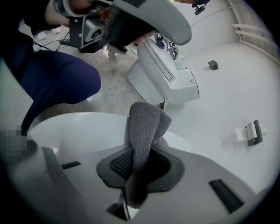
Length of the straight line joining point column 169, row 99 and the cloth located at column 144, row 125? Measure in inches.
26 inches
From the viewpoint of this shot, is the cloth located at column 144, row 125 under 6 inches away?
Yep
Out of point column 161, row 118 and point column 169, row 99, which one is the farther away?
Point column 169, row 99
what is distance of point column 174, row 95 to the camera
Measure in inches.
23 inches
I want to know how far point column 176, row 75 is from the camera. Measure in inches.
20 inches
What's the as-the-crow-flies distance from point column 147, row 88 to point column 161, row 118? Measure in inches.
26 inches
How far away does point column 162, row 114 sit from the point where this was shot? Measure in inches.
5 inches
